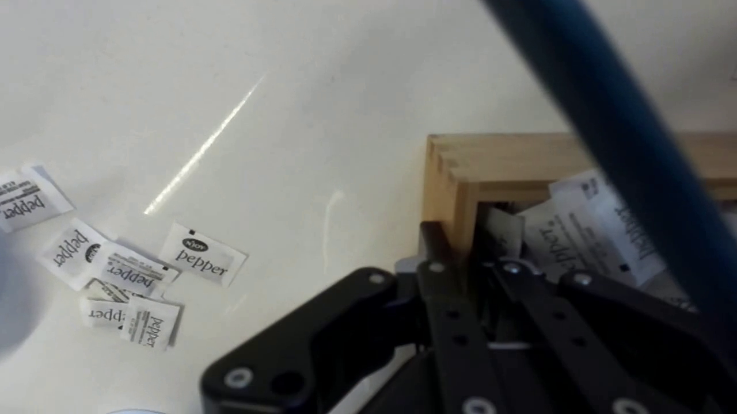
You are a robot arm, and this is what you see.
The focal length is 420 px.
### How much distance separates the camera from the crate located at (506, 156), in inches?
Maybe 6.3 inches.

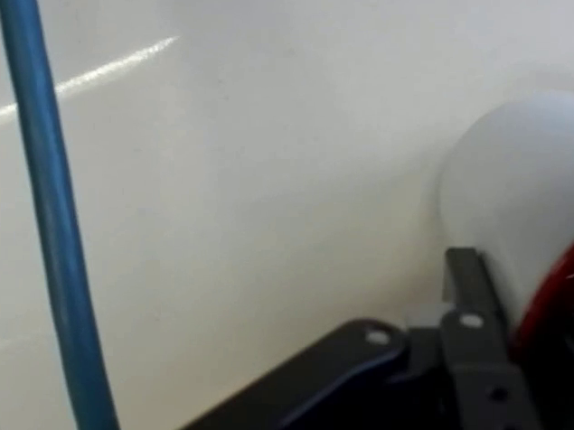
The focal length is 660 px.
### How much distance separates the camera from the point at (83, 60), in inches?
Maybe 9.5 inches.

